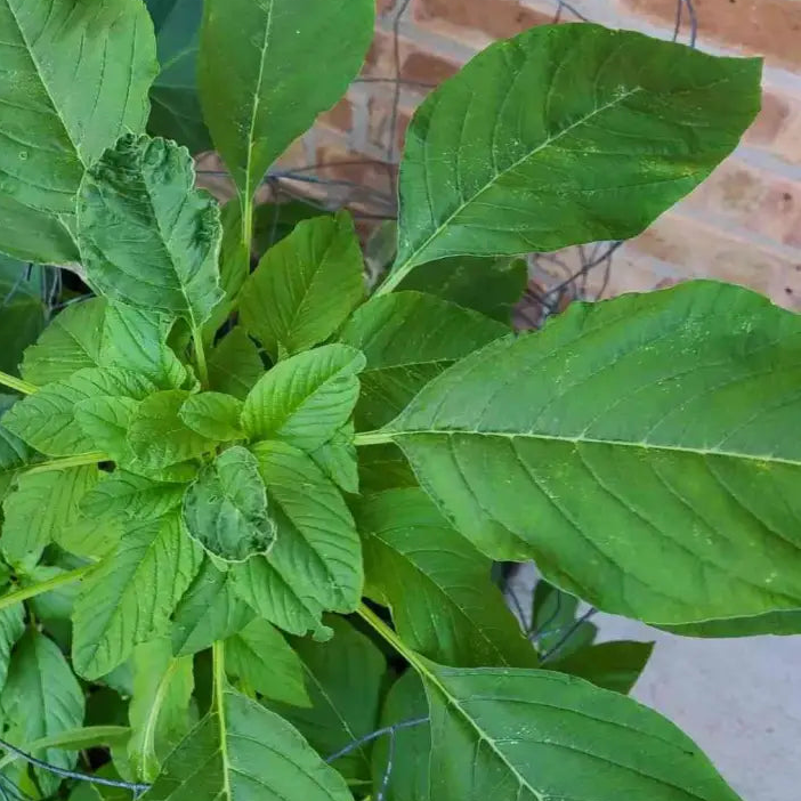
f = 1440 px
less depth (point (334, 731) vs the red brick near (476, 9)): point (334, 731)
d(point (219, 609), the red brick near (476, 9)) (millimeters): 715
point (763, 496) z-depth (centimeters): 71
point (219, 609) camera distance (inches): 32
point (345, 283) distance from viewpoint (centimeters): 89
